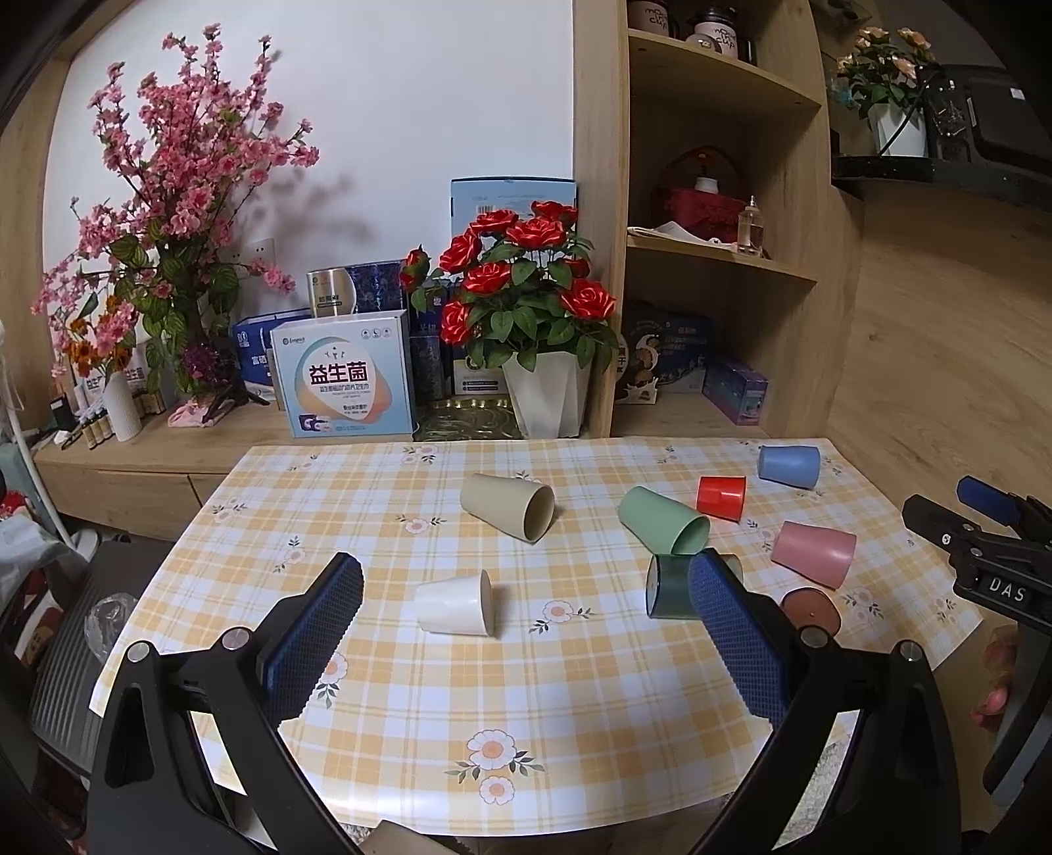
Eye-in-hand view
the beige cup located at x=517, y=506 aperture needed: 6.3 cm
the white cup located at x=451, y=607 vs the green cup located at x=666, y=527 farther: The green cup
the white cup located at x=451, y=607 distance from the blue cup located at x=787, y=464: 56.0 cm
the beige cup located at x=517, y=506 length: 12.1 cm
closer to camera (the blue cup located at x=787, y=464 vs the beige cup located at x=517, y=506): The beige cup
